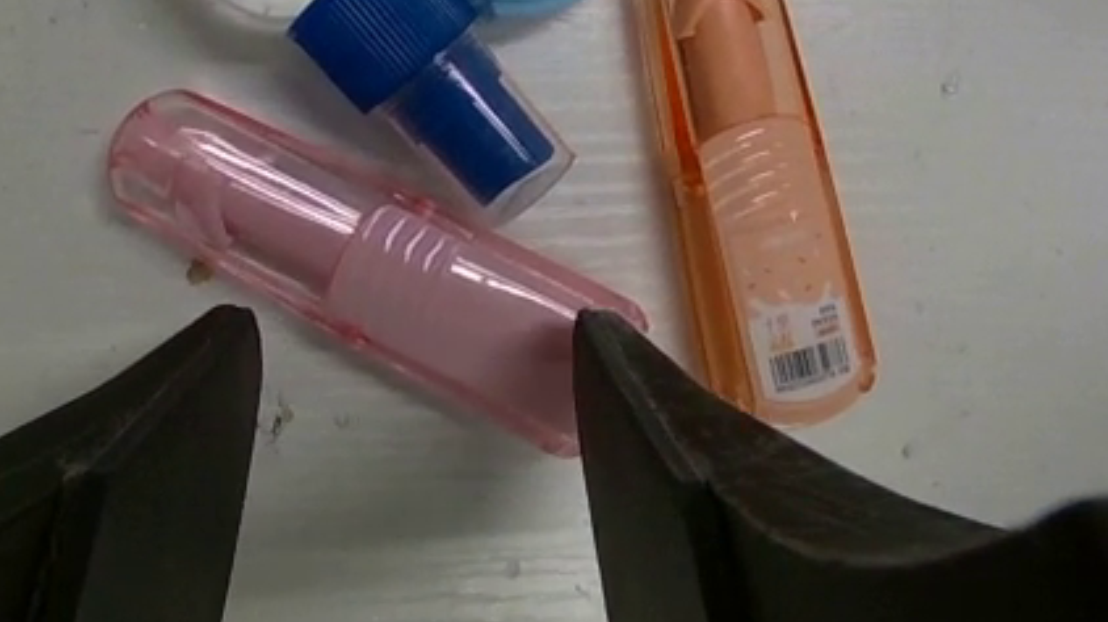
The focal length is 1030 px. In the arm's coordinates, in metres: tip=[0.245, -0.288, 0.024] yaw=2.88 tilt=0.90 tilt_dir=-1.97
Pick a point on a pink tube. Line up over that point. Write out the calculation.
Pink tube: at (455, 305)
Spot straight below the gripper: (410, 326)
Gap right in the image: about 0.007 m
Gap up in the image: about 0.004 m
Image right, in the arm's axes = (cos(yaw), sin(yaw)) = (cos(2.88), sin(2.88)) = (-0.966, 0.259)
Image up, in the arm's axes = (-sin(yaw), cos(yaw)) = (-0.259, -0.966)
Move = gap right * image right + gap up * image up = 0.007 * (-0.966, 0.259) + 0.004 * (-0.259, -0.966) = (-0.008, -0.002) m
Goal = tip + move = (0.245, -0.288) + (-0.008, -0.002) = (0.237, -0.290) m
Distance to move = sqrt((-0.008)^2 + (-0.002)^2) = 0.008 m
Lined up before moving (within 0.02 m)? 0.008 < 0.02, so yes
